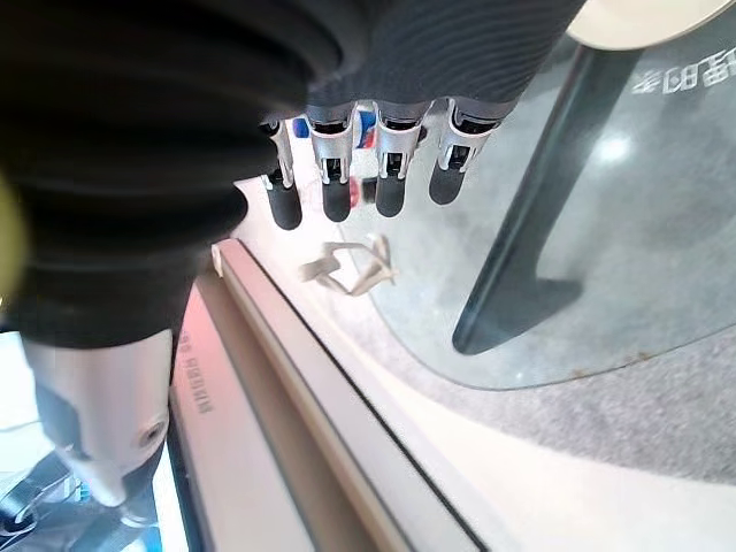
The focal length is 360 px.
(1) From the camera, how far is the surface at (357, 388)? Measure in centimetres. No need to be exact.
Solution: I'd say 182cm.
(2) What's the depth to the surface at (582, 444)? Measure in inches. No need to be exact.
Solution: I'd estimate 36in.
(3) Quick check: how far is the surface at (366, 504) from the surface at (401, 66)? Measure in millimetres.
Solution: 1540mm or so.
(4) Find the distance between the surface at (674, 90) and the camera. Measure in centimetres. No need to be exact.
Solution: I'd estimate 35cm.
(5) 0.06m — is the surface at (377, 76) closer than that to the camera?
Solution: No
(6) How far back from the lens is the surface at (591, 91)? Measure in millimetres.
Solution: Estimated at 403mm.
